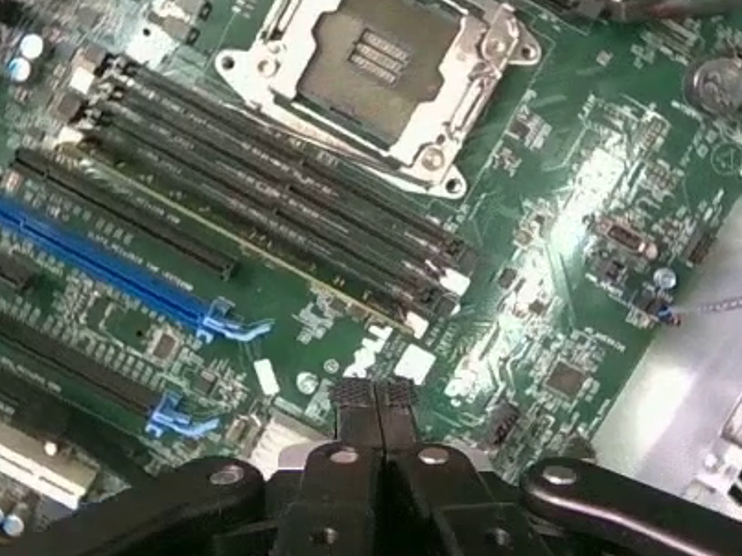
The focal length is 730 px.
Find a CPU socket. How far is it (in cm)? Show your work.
Location: (380, 57)
Edge pixels: (277, 2), (481, 111)
Span in pixels = sqrt((481 - 277)^2 + (111 - 2)^2) = 231 px
True span ≈ 8.4 cm
Distance from the camera = focal length * true span / span in pixels = 730 * 8.4 / 231 = 26.5 cm
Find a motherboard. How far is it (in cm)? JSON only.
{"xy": [297, 118], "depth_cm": 26.9}
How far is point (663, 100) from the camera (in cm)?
26.8
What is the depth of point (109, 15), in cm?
26.8
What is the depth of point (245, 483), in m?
0.099
